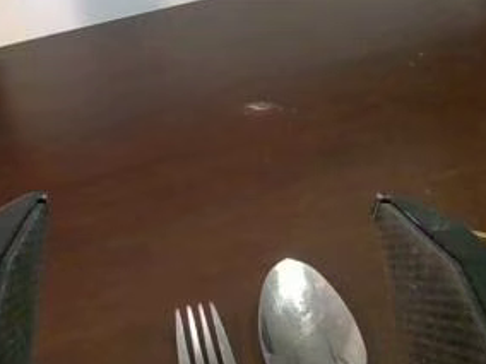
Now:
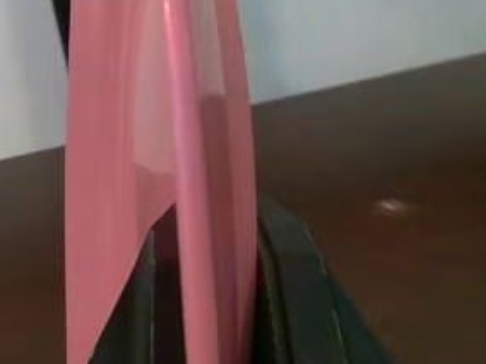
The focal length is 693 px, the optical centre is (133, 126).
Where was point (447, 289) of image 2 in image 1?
[309, 181]
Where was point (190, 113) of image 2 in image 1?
moved
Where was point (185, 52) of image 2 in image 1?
moved
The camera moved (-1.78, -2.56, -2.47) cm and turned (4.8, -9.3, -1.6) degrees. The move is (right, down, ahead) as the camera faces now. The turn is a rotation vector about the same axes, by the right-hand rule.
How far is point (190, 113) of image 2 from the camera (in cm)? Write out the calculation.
Same point in image 1: it moved, so can't triangulate
Depth ≈ 6.6 cm
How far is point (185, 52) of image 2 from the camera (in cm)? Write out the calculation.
Same point in image 1: it moved, so can't triangulate
Depth ≈ 6.6 cm
